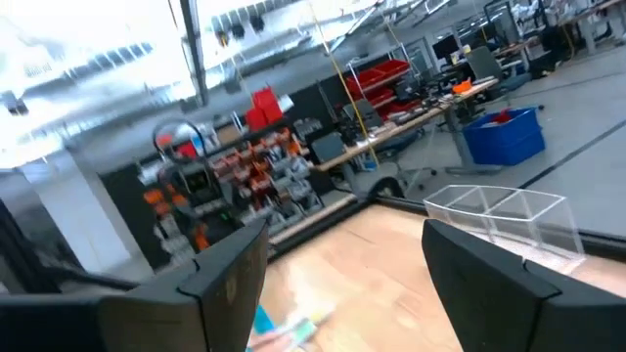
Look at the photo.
the point at (206, 145) depth estimate: 8 feet
the point at (4, 62) depth estimate: 11 feet
depth to the point at (497, 40): 17 feet
